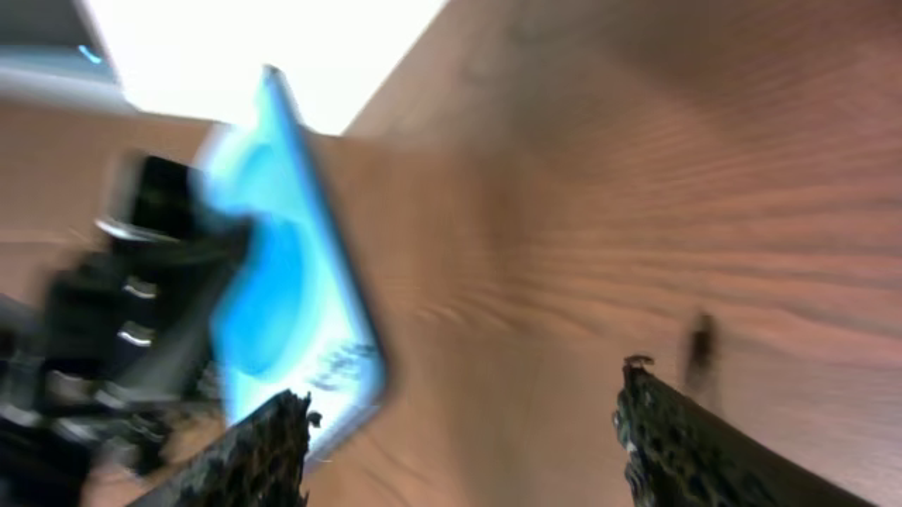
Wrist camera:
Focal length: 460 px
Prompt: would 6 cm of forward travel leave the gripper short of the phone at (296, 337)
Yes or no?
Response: no

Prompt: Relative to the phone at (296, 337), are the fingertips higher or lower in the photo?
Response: lower

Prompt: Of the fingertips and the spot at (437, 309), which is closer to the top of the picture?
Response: the spot at (437, 309)

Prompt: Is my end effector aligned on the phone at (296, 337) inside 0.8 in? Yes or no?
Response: no

